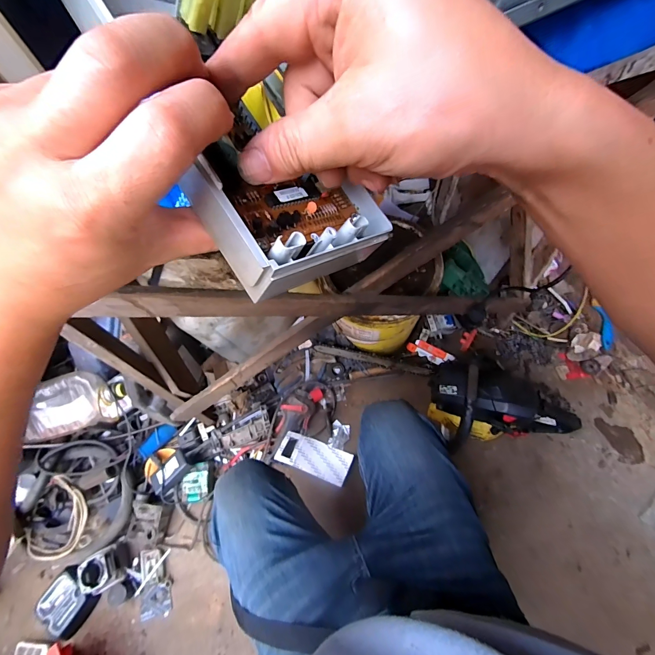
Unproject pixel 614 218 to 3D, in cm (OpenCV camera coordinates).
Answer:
(11.9, -4.5, 14.3)

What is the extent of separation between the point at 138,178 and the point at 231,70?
0.070m

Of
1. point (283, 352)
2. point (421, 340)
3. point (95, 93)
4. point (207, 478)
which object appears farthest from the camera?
point (421, 340)

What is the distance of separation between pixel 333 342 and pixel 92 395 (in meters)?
0.620

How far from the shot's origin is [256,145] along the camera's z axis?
15.3 centimetres

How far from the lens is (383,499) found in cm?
58.6

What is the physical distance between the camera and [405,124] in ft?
0.398

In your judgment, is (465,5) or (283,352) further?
(283,352)

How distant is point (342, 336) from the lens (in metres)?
0.944

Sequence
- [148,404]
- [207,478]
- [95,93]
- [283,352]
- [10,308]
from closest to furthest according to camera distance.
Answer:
[95,93] < [10,308] < [283,352] < [148,404] < [207,478]

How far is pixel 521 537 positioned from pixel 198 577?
0.788m

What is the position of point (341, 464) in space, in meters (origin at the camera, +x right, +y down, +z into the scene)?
(0.036, 0.359, 0.898)

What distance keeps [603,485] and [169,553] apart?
108.2cm

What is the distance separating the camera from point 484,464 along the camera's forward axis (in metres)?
0.892

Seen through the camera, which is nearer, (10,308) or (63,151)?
(63,151)

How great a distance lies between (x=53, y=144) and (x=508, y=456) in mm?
1047

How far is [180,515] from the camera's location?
0.880m

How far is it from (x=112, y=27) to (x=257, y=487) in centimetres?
64.1

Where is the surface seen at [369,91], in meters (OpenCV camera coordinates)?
(0.015, -0.083, 0.120)

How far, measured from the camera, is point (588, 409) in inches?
36.31

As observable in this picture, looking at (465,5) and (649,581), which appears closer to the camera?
(465,5)

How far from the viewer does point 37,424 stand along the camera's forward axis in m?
0.862

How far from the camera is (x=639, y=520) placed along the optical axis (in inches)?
31.32
